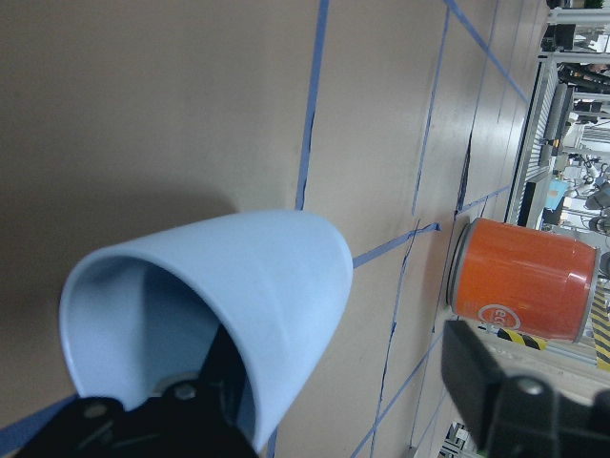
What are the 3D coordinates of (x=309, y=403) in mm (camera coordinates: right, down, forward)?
(-3, 136, 344)

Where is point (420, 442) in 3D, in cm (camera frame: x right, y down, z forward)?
(20.5, 40.7, 84.4)

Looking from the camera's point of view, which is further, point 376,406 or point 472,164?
point 472,164

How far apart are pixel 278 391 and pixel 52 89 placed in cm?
11.0

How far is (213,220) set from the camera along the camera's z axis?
0.155 metres

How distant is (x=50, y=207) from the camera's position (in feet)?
0.447

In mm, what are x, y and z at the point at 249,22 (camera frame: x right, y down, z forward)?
(-28, -90, 195)

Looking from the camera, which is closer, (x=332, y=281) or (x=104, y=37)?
(x=104, y=37)

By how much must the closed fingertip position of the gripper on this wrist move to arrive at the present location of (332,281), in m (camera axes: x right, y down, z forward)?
(-0.004, -0.018, 0.015)

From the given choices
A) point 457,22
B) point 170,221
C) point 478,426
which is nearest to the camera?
point 478,426

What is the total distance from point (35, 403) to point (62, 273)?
4.4 cm

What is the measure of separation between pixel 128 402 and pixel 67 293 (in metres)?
0.051

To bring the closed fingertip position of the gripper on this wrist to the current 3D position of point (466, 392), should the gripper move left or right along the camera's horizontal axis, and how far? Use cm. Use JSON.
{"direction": "right", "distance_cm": 3.2}

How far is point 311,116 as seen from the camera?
0.839ft

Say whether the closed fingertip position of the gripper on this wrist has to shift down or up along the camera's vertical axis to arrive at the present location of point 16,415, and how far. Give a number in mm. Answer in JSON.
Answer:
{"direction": "down", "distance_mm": 21}

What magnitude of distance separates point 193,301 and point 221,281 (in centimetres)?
8.1

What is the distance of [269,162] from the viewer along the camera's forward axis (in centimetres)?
23.0

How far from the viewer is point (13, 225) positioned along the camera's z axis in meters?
0.128

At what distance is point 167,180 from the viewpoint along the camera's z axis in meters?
0.174

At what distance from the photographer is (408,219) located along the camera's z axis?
1.545 feet

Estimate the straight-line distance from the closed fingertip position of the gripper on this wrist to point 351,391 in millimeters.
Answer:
298

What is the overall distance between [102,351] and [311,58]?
0.176m

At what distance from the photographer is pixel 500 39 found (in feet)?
2.244

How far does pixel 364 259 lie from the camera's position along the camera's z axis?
1.256 feet

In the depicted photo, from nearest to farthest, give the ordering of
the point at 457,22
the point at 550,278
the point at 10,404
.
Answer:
the point at 10,404, the point at 457,22, the point at 550,278

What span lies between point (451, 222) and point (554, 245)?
0.601 feet
